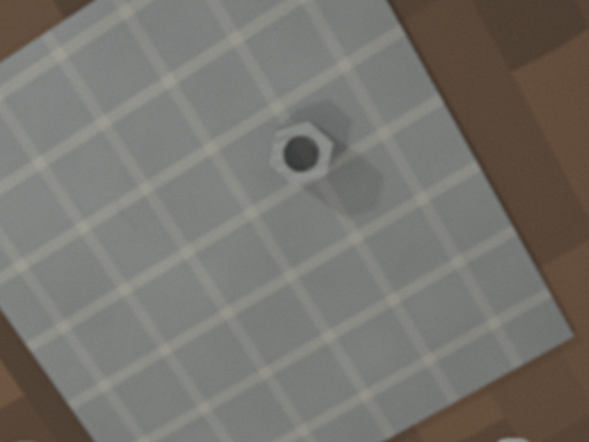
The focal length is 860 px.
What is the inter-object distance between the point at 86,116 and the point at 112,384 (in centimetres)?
13.1

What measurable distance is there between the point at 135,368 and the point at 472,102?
8.03 inches

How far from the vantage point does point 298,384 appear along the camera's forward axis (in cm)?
42.0

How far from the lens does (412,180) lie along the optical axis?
0.40 metres

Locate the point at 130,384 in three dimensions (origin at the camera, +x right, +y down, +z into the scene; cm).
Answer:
(-8.1, 8.0, 41.6)

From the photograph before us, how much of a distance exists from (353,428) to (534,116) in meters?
0.17

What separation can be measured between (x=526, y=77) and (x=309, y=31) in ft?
0.33

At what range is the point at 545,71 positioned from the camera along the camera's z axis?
0.40 metres

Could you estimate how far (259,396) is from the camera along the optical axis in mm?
420

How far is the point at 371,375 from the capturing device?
42.0 centimetres

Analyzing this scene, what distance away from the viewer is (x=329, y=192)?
0.40 m

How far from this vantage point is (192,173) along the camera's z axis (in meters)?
0.40

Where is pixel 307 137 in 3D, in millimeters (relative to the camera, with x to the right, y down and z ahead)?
(6, -38, 396)

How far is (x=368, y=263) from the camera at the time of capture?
0.41 meters

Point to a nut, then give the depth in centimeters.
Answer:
(309, 171), 38.5 centimeters
